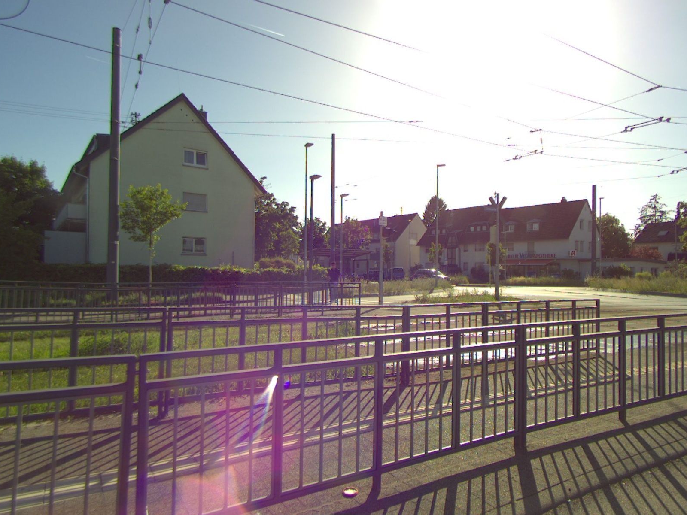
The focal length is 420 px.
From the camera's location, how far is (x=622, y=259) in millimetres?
53940

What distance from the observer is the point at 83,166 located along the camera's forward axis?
25.9 meters

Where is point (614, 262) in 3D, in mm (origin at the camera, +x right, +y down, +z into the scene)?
(34240, 608, 53110)

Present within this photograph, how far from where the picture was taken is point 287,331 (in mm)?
8656

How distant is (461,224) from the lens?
69090 millimetres

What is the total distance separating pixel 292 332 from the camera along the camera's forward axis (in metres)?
8.42

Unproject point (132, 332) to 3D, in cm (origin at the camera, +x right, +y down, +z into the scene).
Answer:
(-433, 148, 872)

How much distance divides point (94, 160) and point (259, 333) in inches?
854

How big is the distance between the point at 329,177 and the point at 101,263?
16.2 meters

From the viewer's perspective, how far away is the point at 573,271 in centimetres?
5507

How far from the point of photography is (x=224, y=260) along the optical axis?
94.7 ft

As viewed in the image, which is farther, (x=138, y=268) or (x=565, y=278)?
(x=565, y=278)

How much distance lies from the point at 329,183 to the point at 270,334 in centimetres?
2357

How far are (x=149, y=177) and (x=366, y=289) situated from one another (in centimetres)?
1483

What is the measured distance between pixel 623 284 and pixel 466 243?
41724 millimetres

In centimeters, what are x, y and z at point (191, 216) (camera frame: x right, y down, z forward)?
(-987, -257, 2752)

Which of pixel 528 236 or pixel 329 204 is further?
pixel 528 236

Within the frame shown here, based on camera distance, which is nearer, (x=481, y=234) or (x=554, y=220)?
(x=554, y=220)

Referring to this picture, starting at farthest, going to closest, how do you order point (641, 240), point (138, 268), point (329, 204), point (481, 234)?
point (641, 240) > point (481, 234) > point (329, 204) > point (138, 268)

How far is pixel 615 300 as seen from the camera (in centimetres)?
1839

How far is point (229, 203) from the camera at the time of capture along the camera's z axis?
29085 millimetres

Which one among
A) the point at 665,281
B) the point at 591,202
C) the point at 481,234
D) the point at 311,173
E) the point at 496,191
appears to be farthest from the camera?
the point at 481,234

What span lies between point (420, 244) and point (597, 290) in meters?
50.6
